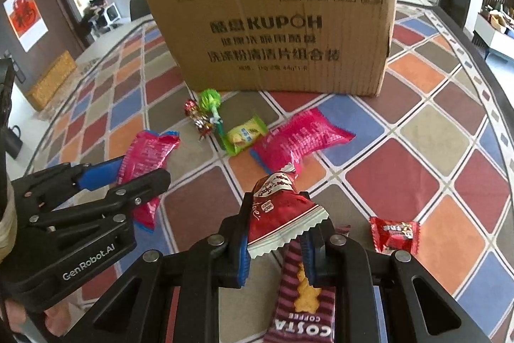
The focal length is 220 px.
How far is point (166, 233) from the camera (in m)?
0.16
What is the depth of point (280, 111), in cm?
22.3
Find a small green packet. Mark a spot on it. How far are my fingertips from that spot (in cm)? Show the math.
Where the fingertips would meet: at (277, 200), depth: about 12.9 cm
Small green packet: at (242, 136), depth: about 19.3 cm
Ahead = object depth - fingertip depth = 19.3 - 12.9 = 6.4 cm
Right of the fingertips: about -3.1 cm
Down from the fingertips: about -4.0 cm
Straight-line distance = sqrt(ahead^2 + right^2 + down^2) = sqrt(6.4^2 + (-3.1)^2 + (-4.0)^2) = 8.2 cm
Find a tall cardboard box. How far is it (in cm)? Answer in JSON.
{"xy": [303, 15], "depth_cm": 15.5}
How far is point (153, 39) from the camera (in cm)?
44.5
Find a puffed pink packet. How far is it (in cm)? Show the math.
Pixel: (307, 132)
Edges: (263, 166), (330, 122)
Size in pixels = sqrt((330 - 263)^2 + (166 - 122)^2) = 80 px
True size: about 6.6 cm
Distance = focal length * true size / size in pixels = 220 * 6.6 / 80 = 18.1 cm
